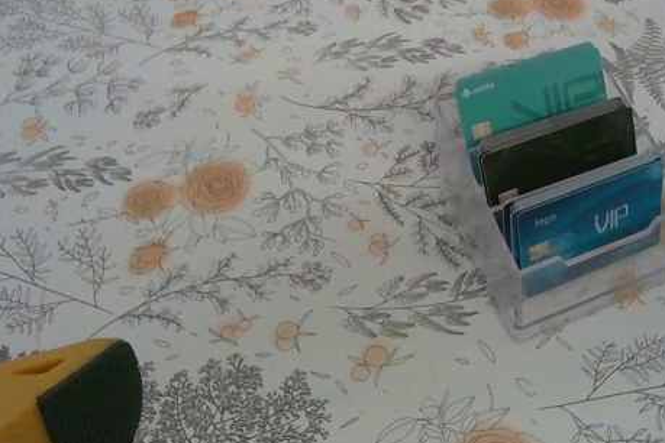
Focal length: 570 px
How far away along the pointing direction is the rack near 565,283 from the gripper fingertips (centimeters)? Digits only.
16.8
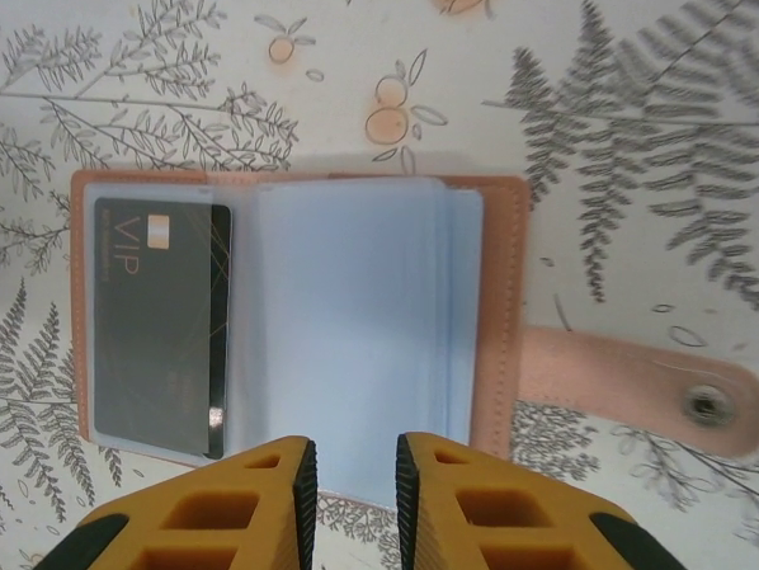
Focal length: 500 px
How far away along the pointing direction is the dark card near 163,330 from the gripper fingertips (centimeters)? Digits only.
7.6
